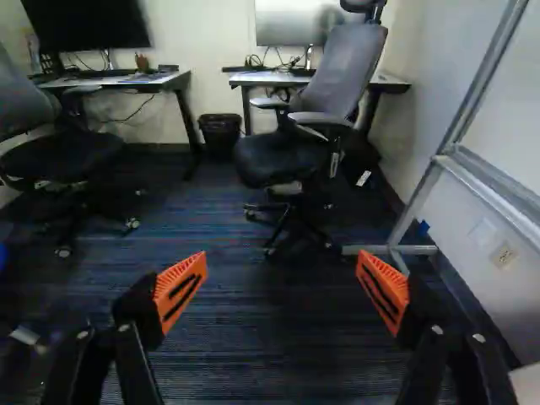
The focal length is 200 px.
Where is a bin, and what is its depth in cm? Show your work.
Pixel: (220, 133)
Opposite edges: (219, 114), (219, 160)
Span in the image = 160 - 114 = 46 px
Actual span ≈ 42.9 cm
Depth = focal length · actual span / span in the image = 200 · 42.9 / 46 = 186.5 cm
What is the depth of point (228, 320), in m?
0.92
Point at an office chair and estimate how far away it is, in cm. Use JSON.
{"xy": [291, 151], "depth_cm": 100.8}
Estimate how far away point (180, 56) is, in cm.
165.7
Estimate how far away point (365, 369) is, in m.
0.78
